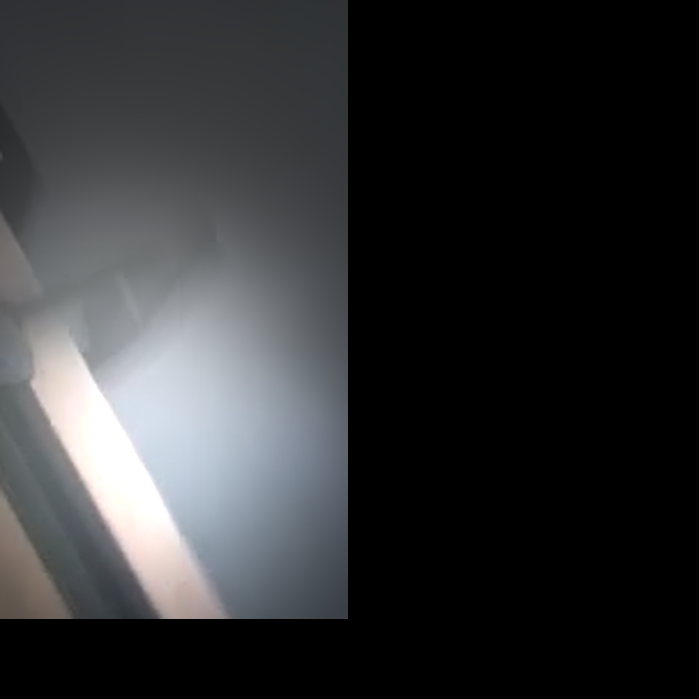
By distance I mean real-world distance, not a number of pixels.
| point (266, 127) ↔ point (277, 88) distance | 0.1 meters |
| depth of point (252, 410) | 1.3 meters |
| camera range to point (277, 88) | 1.6 meters |
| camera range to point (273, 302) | 1.4 meters |
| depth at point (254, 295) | 1.4 meters |
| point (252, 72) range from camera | 1.5 meters |
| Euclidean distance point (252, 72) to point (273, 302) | 0.5 meters |
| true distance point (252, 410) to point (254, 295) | 0.2 meters |
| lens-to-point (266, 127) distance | 1.5 meters |
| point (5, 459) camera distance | 0.2 meters |
